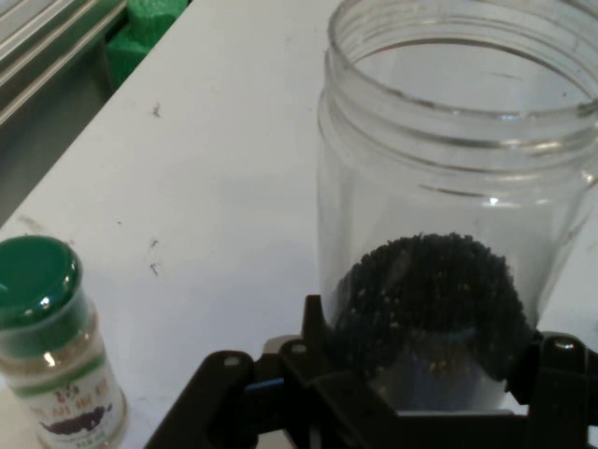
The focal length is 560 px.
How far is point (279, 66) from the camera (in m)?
0.471
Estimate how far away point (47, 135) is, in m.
0.681
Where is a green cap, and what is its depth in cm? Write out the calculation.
Position in the image: (44, 311)
Opposite edges: (44, 237), (44, 352)
Apparent span = 352 - 237 = 115 px
True span ≈ 3.8 cm
Depth = focal length × true span / apparent span = 560 × 3.8 / 115 = 18.5 cm
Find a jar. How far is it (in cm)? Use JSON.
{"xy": [54, 365], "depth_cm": 19.1}
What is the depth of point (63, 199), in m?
0.352
